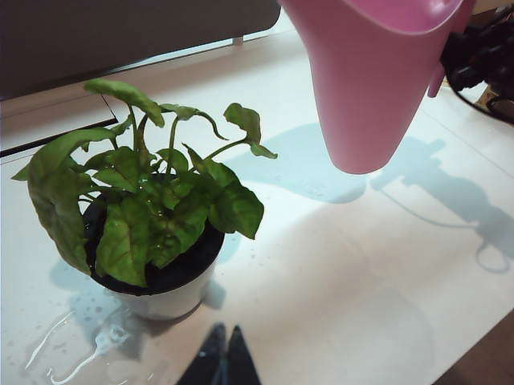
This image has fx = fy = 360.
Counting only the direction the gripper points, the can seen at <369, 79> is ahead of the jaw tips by 317 mm.
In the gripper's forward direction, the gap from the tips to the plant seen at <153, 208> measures 160 mm.
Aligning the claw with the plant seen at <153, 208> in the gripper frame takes 72 mm to the left and 58 mm down.
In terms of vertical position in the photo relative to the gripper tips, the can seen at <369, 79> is further up.
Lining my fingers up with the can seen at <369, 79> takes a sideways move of 113 mm to the right.
